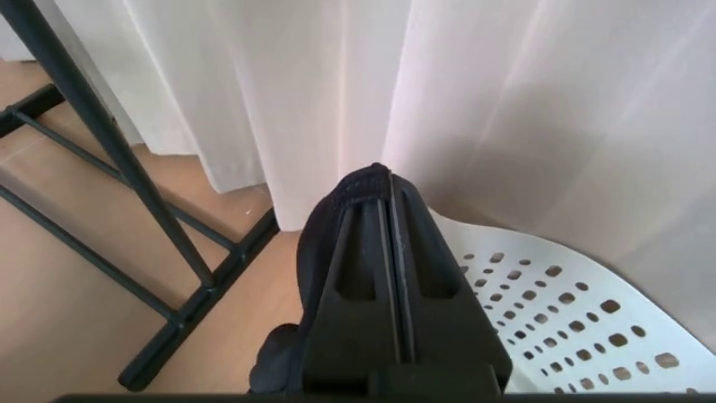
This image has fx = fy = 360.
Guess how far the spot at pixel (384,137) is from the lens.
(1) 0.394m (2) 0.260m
1
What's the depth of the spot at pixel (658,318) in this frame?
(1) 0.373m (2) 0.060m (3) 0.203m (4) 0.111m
1
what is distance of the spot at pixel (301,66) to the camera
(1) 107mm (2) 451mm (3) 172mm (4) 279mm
2
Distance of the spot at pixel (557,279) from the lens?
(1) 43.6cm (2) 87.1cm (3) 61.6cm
1
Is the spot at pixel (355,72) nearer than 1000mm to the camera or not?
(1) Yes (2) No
1
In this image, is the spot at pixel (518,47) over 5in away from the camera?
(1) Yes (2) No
1
